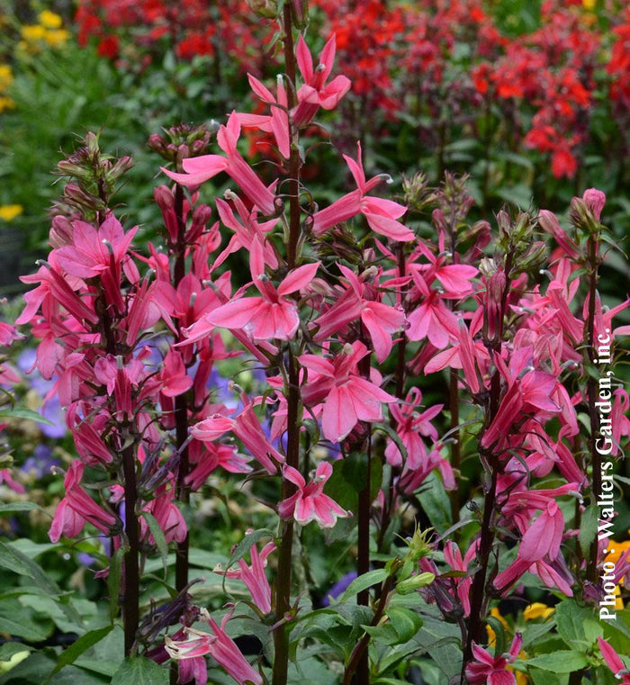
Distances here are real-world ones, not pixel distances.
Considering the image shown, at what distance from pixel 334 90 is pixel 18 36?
839 centimetres

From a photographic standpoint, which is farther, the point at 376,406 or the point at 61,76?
the point at 61,76

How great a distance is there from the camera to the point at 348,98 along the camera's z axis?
149 inches

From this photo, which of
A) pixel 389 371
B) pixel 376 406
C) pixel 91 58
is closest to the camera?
pixel 376 406

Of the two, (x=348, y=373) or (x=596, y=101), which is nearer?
(x=348, y=373)

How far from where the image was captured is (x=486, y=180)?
3.68 m

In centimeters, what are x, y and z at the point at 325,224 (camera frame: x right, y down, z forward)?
(1, -16, 115)

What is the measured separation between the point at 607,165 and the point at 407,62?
105 cm

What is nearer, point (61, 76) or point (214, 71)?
point (214, 71)

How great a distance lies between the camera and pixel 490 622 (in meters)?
1.21

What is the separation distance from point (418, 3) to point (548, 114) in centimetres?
194

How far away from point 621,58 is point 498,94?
624mm

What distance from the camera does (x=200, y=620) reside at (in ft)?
4.39

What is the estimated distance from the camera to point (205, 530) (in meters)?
2.98

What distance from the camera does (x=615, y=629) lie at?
1.32 metres

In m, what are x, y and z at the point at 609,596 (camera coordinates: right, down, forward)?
(0.45, 0.38, 1.30)

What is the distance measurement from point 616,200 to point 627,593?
262cm

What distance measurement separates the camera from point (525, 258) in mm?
1177

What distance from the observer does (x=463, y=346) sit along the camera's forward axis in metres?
1.16

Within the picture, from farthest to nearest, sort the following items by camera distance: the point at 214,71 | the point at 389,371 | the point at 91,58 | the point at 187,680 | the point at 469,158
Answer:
the point at 91,58 → the point at 214,71 → the point at 469,158 → the point at 389,371 → the point at 187,680

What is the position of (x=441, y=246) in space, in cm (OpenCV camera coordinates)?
(22, -16, 146)

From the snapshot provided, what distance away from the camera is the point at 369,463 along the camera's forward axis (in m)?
1.33

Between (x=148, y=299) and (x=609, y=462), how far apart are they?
76 centimetres
